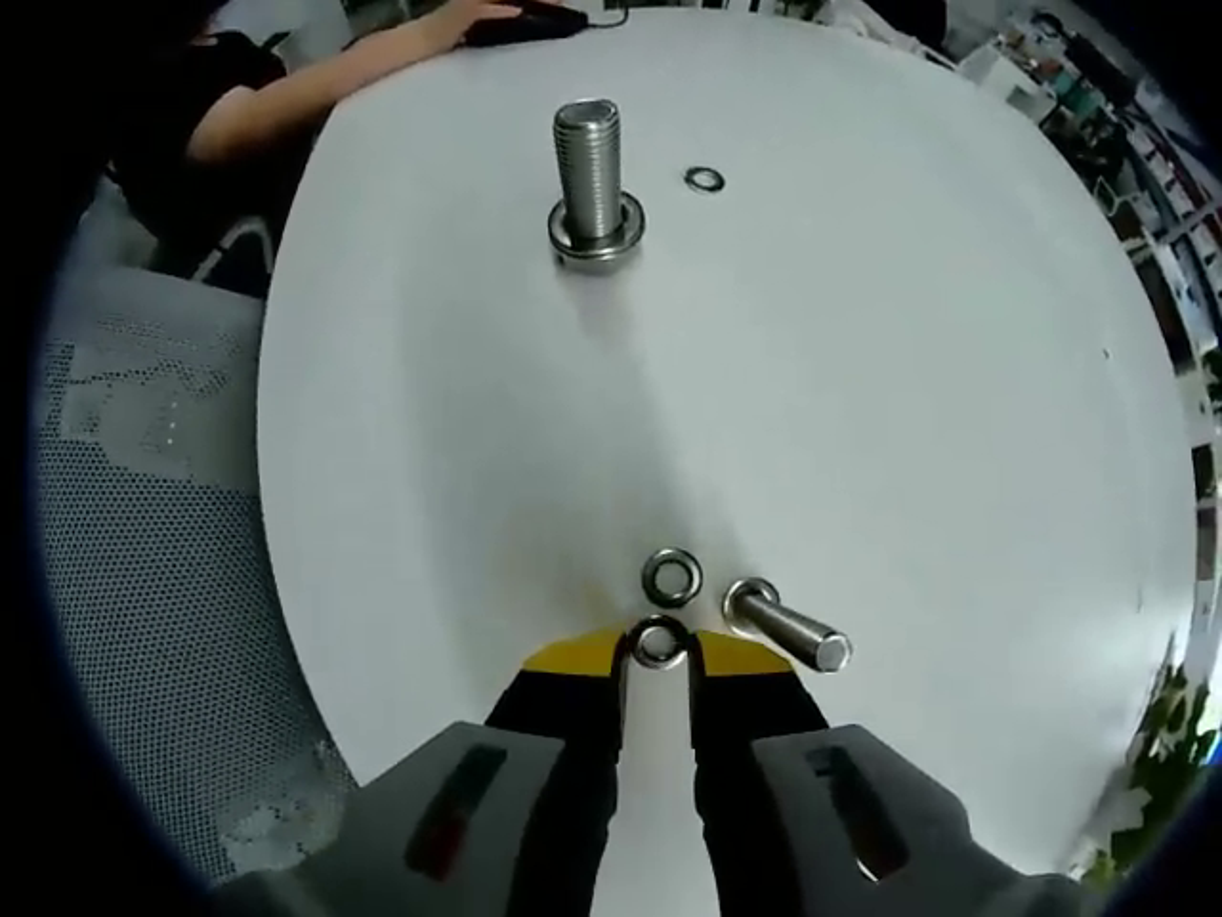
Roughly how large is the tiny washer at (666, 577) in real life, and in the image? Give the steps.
Physical size ≈ 1.9 cm
Opposite edges: (642, 577), (701, 577)
Apparent size = 701 - 642 = 59 px
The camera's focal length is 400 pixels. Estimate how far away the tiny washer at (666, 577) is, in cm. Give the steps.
Distance from the camera = focal length · physical size / apparent size = 400 · 1.9 / 59 = 12.9 cm
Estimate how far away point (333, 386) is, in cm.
13.6
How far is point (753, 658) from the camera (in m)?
0.090
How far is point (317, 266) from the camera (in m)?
0.149
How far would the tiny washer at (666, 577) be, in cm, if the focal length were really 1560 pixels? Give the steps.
Distance from the camera = focal length · physical size / apparent size = 1560 · 1.9 / 59 = 50.2 cm
